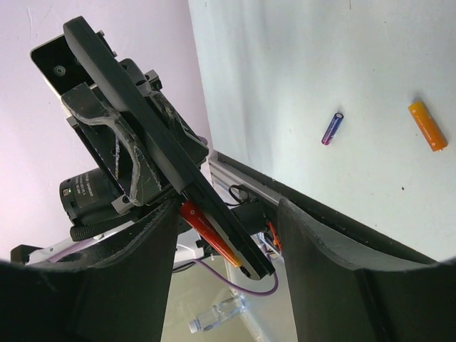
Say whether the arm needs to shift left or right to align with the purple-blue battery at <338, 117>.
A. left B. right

B

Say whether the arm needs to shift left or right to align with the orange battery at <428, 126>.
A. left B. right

B

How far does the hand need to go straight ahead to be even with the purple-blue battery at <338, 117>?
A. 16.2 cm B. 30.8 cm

A

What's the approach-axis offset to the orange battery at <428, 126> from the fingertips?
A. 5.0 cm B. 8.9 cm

B

